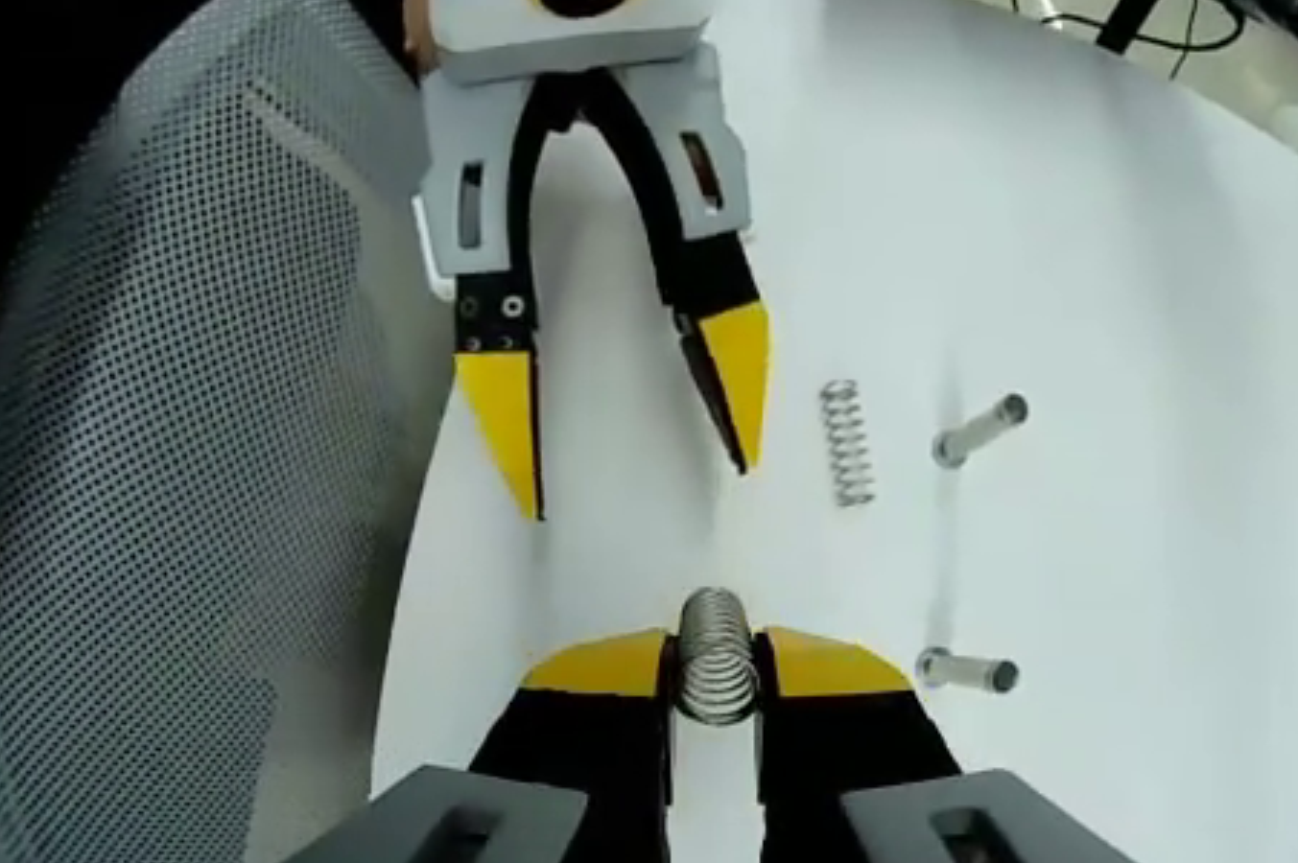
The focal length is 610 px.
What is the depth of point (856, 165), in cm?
30.7
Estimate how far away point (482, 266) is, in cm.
15.5
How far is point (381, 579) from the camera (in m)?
0.245
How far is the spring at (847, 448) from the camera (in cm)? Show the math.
Actual span: about 5.3 cm
Endpoints: (836, 380), (857, 505)
Span in the image = sqrt((857 - 836)^2 + (505 - 380)^2) = 127 px
Depth = focal length * actual span / span in the image = 610 * 5.3 / 127 = 25.5 cm
